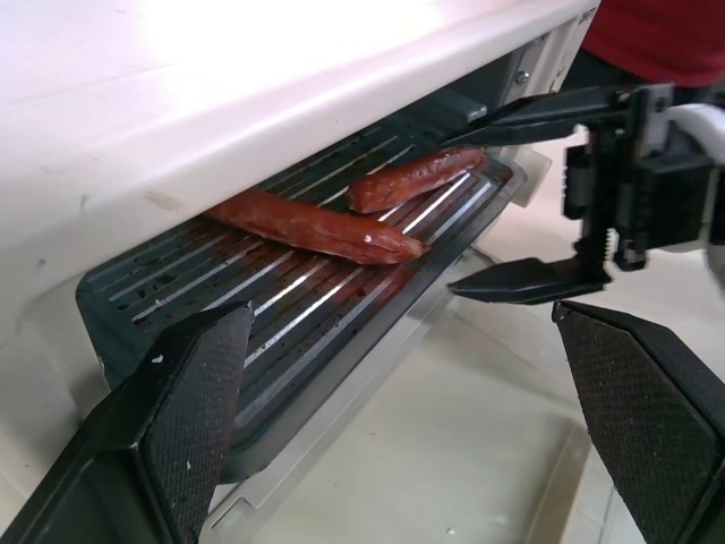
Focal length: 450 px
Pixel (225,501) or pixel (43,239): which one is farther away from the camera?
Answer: Pixel (225,501)
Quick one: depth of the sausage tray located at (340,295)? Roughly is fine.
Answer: Around 18 cm
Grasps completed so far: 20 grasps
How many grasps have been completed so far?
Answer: 20 grasps
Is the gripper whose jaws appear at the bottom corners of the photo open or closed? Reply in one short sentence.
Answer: The gripper is open.
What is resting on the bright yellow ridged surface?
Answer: It's dark, not yellow; sausages rest there.
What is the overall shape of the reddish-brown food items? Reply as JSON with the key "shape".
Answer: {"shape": "cylindrical"}
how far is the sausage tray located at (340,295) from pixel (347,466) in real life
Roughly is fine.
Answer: Around 9 cm
